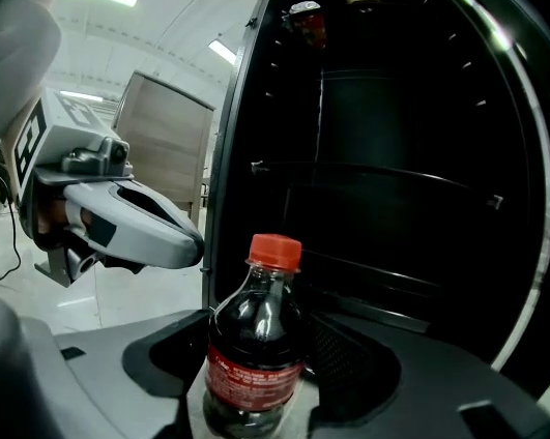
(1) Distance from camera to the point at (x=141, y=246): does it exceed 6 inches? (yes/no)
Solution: No
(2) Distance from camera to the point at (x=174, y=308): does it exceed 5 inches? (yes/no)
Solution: Yes
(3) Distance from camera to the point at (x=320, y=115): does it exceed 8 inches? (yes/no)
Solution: Yes
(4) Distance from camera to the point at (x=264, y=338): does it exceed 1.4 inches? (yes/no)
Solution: Yes
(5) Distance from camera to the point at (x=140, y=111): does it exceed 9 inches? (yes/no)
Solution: Yes
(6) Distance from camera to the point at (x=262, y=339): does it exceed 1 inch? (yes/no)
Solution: Yes
